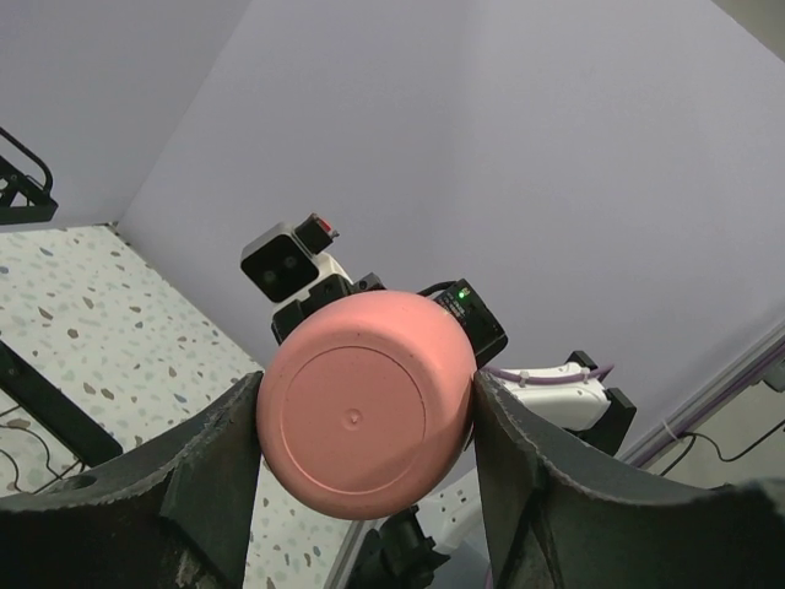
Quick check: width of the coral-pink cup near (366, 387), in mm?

54mm or so.

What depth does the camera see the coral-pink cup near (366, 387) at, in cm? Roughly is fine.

12cm from the camera.

